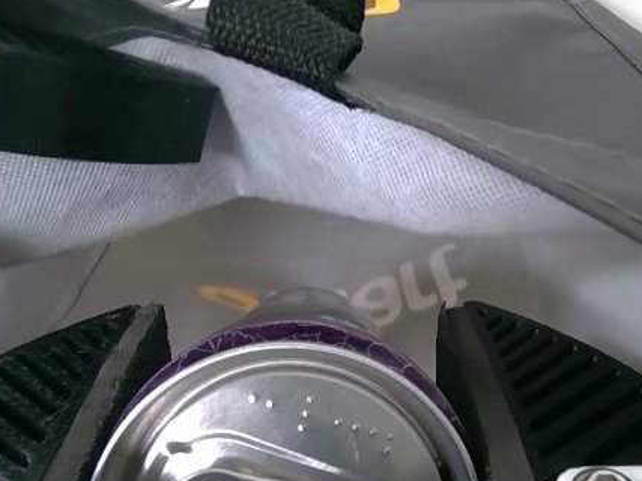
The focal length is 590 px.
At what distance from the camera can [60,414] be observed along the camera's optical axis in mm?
84

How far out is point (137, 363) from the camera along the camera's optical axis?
0.326ft

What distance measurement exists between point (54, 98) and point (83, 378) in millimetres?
70

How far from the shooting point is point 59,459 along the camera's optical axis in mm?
76

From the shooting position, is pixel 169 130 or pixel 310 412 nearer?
pixel 310 412

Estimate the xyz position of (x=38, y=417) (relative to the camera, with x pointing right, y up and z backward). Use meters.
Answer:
(-0.040, -0.025, -0.083)

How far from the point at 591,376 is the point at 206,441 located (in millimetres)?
58

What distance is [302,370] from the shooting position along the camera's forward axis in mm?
82

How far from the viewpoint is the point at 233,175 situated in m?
0.182

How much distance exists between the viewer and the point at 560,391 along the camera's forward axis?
0.277 ft

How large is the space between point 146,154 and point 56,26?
1.45 inches

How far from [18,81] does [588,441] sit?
128 millimetres

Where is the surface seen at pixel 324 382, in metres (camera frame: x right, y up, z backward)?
(0.000, -0.020, -0.081)

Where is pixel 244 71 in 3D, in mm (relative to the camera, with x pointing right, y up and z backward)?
(-20, 43, -157)

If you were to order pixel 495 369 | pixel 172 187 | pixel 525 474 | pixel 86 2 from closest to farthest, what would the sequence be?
pixel 525 474 → pixel 495 369 → pixel 86 2 → pixel 172 187

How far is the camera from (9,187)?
0.158 m

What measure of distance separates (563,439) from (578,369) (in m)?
0.016

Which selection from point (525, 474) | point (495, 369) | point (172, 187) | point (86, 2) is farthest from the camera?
point (172, 187)

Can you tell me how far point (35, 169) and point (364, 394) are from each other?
11.7cm

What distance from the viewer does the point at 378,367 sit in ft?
0.265

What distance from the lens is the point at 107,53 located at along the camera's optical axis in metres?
0.151

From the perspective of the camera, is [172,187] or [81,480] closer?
[81,480]

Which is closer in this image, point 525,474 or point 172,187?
point 525,474
